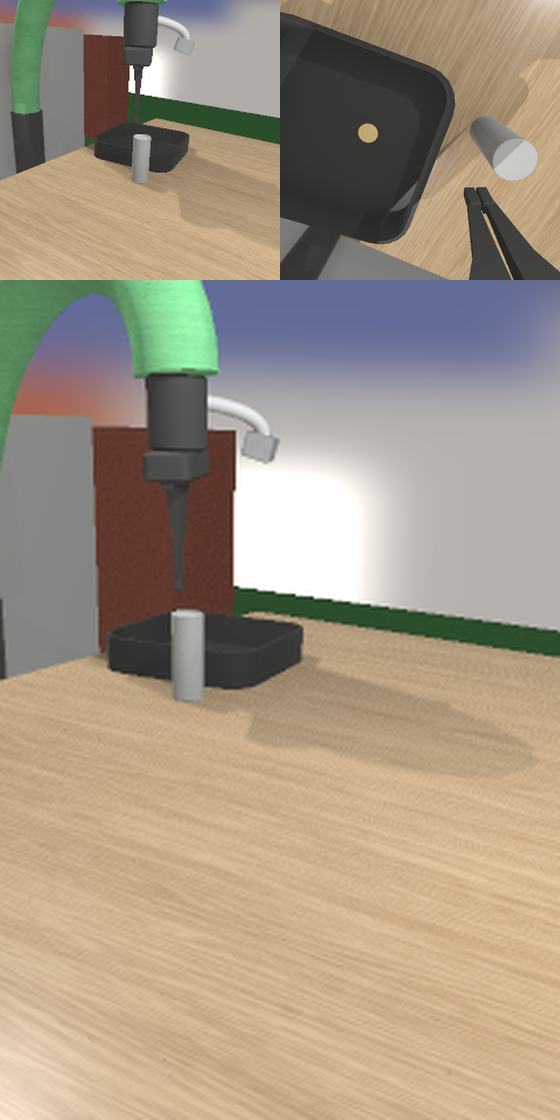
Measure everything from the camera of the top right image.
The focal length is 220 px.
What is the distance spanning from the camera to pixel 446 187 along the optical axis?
0.804 feet

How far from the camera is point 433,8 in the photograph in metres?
0.196

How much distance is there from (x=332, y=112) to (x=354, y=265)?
0.540 metres

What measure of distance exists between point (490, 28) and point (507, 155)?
0.405ft

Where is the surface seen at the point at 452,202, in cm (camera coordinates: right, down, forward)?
(3.7, 7.1, 25.0)

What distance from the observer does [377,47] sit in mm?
172

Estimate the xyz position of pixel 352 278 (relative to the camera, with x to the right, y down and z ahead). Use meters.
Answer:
(-0.172, 0.354, 0.574)

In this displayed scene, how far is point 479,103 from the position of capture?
218 millimetres

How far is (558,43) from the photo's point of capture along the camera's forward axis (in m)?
0.200

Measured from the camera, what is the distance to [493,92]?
0.703 feet

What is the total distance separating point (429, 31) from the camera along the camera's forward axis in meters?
0.201

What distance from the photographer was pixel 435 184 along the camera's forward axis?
24.5 cm

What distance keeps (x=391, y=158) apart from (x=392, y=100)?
61 millimetres

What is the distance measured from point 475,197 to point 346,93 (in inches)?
6.24

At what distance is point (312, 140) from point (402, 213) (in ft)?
0.407

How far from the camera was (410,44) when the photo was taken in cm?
20.5

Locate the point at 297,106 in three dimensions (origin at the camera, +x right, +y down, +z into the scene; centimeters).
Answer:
(-11.9, -3.3, 22.2)

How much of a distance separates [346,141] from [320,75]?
0.222 ft
